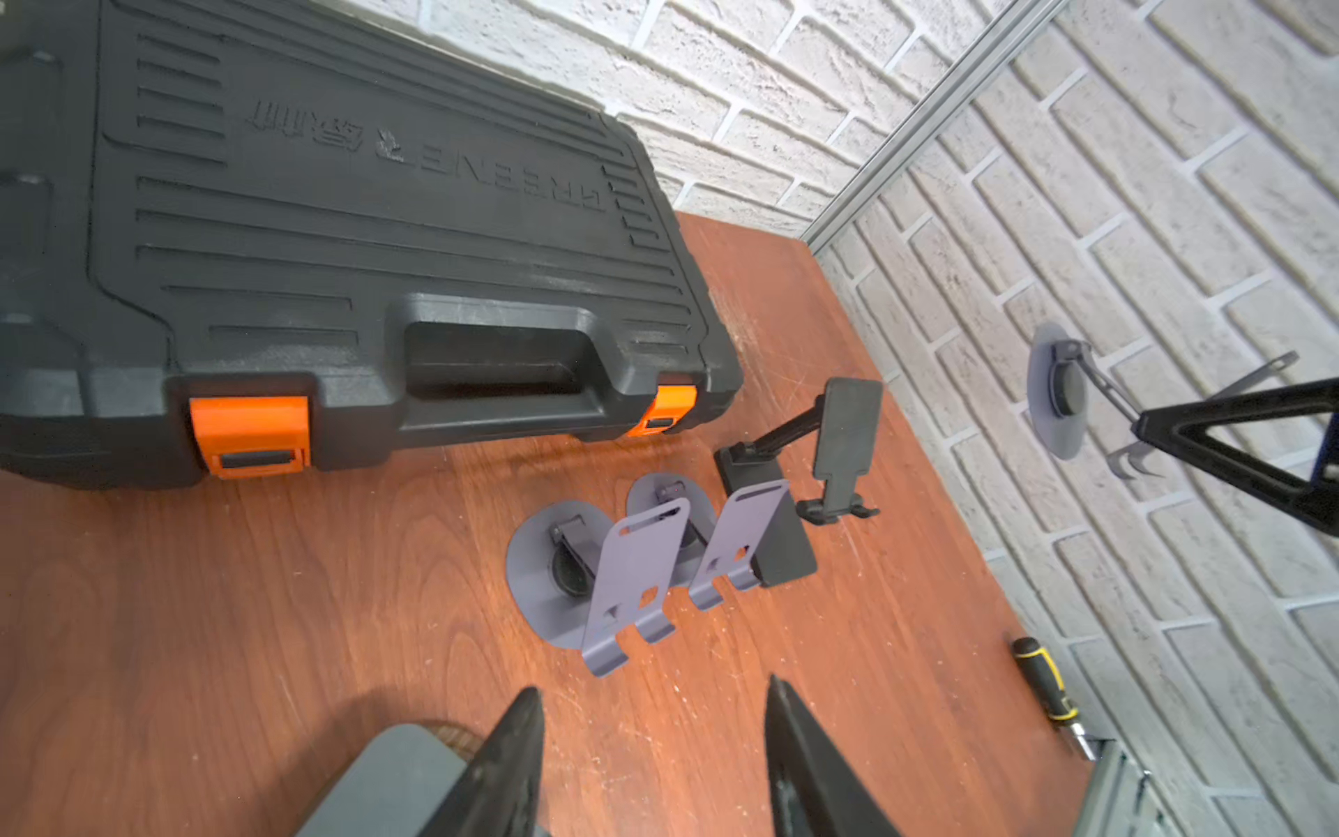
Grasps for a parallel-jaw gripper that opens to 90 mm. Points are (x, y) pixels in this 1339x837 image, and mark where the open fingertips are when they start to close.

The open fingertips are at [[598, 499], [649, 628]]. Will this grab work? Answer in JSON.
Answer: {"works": true}

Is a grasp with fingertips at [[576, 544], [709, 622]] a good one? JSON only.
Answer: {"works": false, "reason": "slips"}

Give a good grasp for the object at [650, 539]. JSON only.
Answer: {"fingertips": [[605, 510], [688, 664]]}

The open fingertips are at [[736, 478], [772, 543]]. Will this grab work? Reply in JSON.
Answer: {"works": true}

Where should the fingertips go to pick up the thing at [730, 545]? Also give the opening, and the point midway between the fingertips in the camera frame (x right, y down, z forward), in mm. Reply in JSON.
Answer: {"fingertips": [[714, 470], [762, 564]], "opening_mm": 63, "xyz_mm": [51, 52, 306]}

